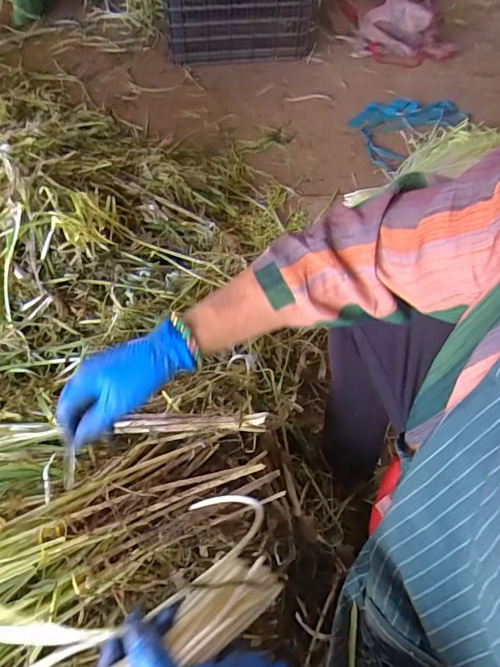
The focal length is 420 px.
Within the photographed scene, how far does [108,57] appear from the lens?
1409 millimetres

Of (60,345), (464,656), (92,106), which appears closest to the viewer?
(464,656)

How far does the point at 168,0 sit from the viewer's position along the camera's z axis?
130.6 centimetres

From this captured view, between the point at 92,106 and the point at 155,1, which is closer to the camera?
the point at 92,106

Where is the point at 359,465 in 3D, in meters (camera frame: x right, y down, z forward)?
(0.173, 0.209, 0.668)

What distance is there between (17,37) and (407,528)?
6.034 feet

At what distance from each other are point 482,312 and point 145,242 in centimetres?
75.8

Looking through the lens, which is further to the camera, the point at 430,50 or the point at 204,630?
the point at 430,50

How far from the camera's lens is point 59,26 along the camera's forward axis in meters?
1.480

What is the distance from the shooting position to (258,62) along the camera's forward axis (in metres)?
1.477

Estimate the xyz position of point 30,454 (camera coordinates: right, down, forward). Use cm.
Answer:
(-26.7, 14.7, 51.2)

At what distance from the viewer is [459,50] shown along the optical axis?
4.797 ft

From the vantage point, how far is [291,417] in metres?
0.759

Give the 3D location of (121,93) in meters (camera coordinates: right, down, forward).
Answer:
(-0.402, -0.752, 1.318)

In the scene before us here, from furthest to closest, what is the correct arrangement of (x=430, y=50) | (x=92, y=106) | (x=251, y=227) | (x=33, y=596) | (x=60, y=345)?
1. (x=430, y=50)
2. (x=92, y=106)
3. (x=251, y=227)
4. (x=60, y=345)
5. (x=33, y=596)

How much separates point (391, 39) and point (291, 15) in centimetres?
35.1

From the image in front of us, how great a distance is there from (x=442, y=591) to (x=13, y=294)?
83.9 centimetres

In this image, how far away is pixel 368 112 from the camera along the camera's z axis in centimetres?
134.6

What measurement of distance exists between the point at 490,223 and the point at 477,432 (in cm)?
13.7

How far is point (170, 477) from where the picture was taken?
493 mm

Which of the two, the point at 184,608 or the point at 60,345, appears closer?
the point at 184,608

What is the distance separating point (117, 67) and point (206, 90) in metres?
0.295

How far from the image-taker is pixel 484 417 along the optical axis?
10.91 inches
